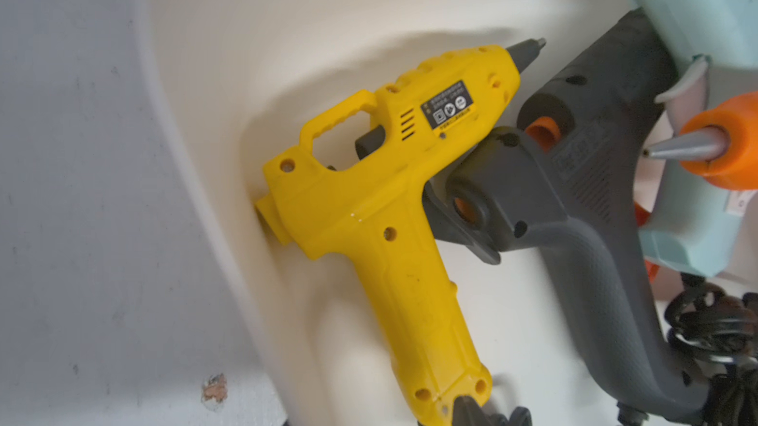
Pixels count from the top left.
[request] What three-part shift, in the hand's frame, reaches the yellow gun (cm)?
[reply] It's 0.0 cm right, 4.2 cm up and 2.6 cm forward.
